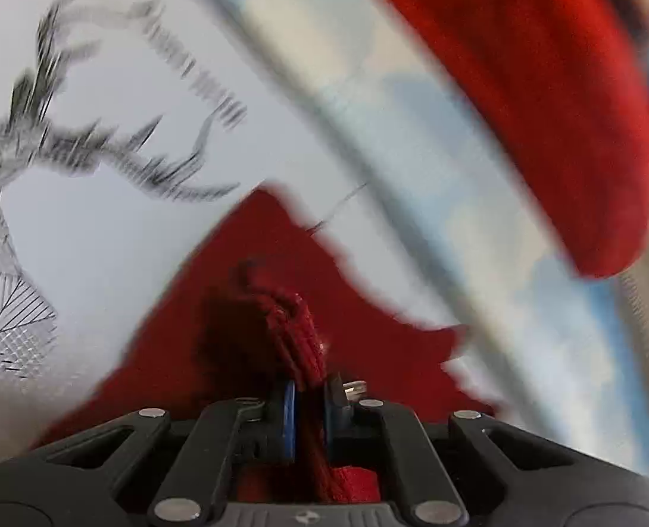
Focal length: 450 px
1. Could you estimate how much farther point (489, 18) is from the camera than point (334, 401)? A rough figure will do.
about 347 millimeters
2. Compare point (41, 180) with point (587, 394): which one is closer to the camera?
point (41, 180)
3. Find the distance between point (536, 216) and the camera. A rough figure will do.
about 586 millimeters
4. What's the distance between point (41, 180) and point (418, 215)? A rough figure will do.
about 302 millimeters
